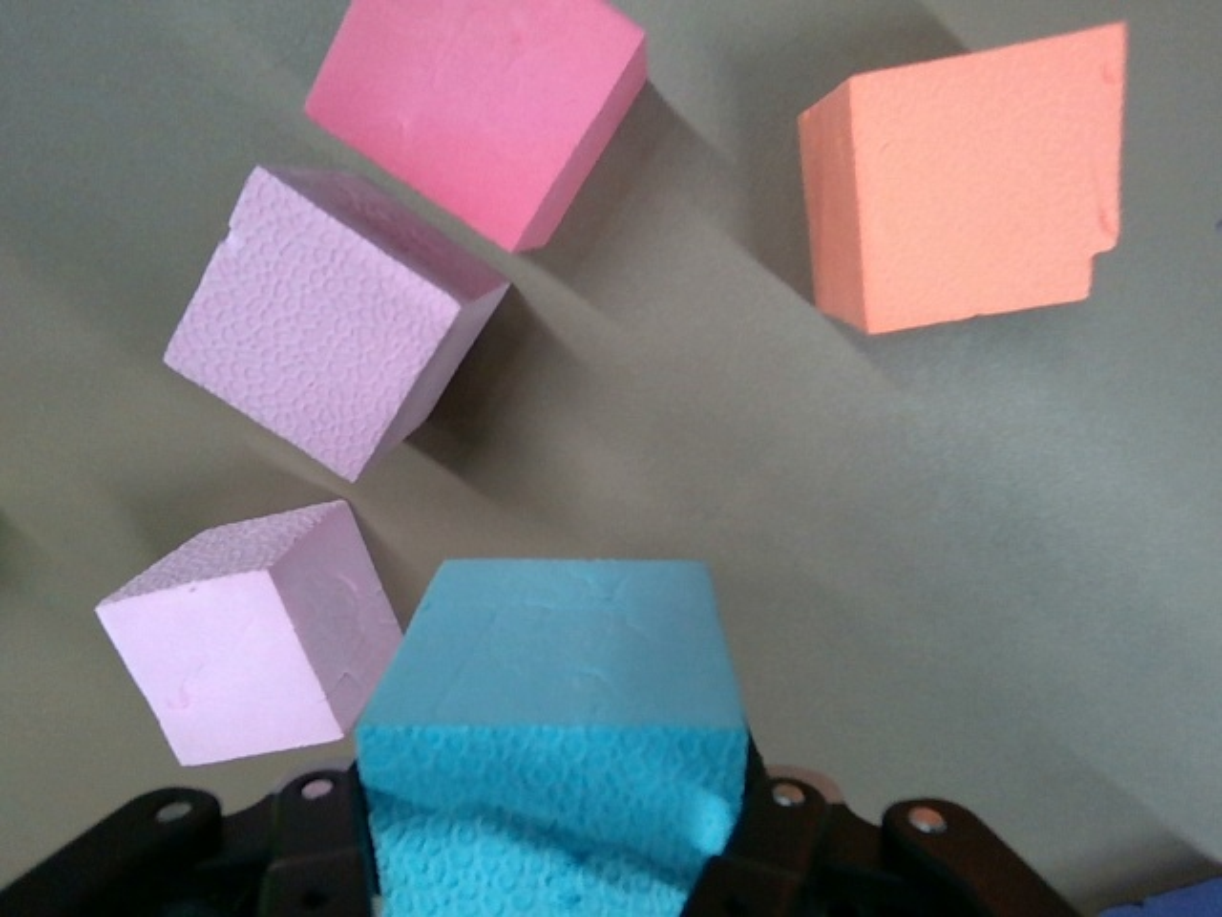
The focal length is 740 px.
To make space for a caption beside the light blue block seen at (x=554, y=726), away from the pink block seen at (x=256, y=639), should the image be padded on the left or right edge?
Right.
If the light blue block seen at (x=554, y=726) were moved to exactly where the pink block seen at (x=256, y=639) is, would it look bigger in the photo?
No.
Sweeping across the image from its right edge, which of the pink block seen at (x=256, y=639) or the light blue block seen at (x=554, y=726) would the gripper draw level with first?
The light blue block.
